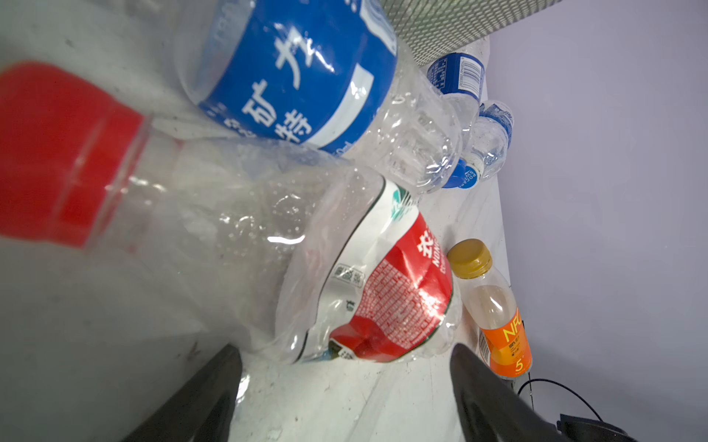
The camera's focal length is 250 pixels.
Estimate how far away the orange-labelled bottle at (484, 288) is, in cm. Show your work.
Physical size ≈ 15.2 cm
Opposite edges: (468, 239), (513, 377)
Apparent size = sqrt((513 - 468)^2 + (377 - 239)^2) = 145 px
Distance = focal length * physical size / apparent size = 250 * 15.2 / 145 = 26.2 cm
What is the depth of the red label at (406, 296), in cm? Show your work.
Physical size ≈ 5.9 cm
Opposite edges: (358, 357), (442, 253)
Apparent size = sqrt((442 - 358)^2 + (357 - 253)^2) = 134 px
Distance = focal length * physical size / apparent size = 250 * 5.9 / 134 = 11.0 cm
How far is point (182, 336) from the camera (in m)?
0.086
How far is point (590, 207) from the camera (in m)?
0.500
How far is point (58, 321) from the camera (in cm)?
6.6
